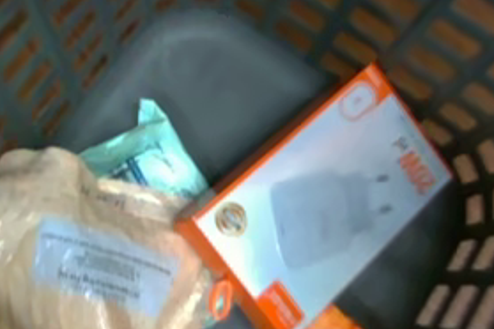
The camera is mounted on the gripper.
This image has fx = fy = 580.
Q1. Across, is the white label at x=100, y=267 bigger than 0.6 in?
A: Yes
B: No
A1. A: Yes

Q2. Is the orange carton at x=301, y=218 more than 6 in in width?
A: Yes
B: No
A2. B: No

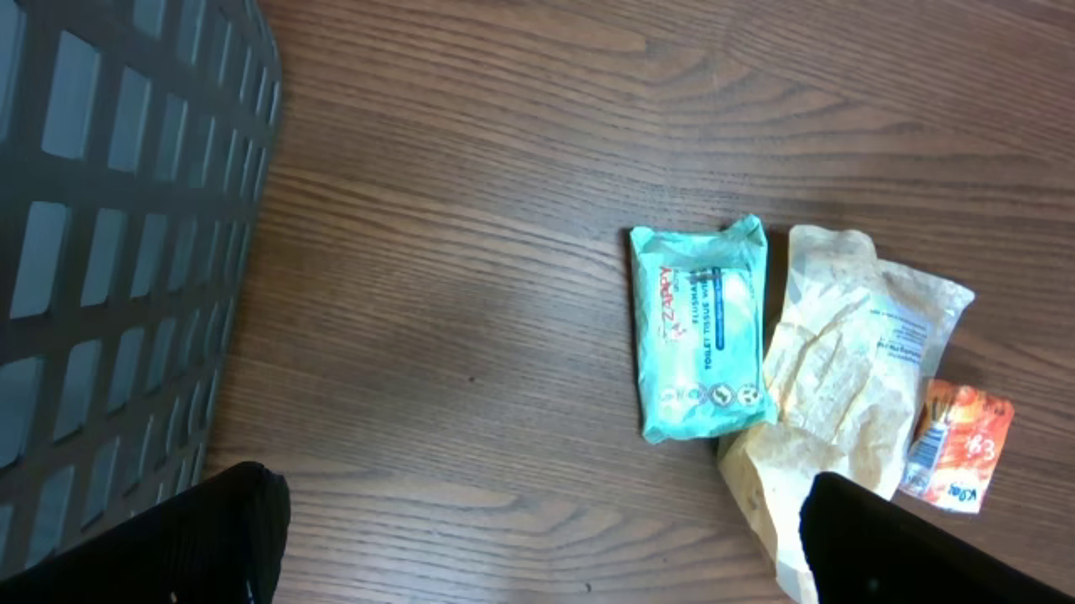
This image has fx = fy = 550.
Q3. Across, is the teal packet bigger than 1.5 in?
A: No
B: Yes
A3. B: Yes

